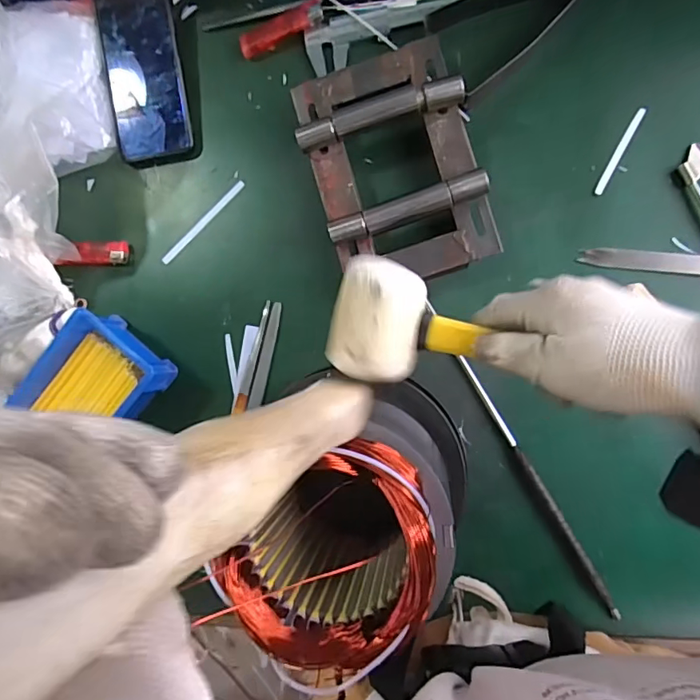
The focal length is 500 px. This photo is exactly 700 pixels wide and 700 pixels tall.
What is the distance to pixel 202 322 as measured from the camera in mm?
496

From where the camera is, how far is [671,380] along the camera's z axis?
8.31 inches

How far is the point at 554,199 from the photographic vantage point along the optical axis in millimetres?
440

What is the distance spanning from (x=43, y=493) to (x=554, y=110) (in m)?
0.48

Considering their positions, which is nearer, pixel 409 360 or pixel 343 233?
pixel 409 360

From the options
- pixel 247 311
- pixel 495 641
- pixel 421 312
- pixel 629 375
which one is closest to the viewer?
pixel 629 375

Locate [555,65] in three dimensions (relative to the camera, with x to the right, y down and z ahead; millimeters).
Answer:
(172, -238, 421)

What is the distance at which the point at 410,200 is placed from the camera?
41.4 centimetres

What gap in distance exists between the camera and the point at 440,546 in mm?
312

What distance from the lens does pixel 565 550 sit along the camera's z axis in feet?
1.42

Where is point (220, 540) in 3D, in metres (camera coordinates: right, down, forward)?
(-0.034, 0.050, 0.131)

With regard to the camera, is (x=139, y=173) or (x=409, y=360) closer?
(x=409, y=360)

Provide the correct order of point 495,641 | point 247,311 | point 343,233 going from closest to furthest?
point 495,641, point 343,233, point 247,311

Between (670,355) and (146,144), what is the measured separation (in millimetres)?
489

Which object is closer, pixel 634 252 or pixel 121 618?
pixel 121 618

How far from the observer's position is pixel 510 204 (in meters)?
0.45

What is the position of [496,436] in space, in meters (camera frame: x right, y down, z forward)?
(0.130, 0.077, 0.447)

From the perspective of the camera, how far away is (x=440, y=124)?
0.43 m

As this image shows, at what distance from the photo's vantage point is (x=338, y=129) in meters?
0.42

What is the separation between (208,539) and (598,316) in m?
0.20

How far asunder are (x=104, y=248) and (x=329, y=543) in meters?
0.36

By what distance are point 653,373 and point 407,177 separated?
29.2cm

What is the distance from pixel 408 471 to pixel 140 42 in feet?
1.56
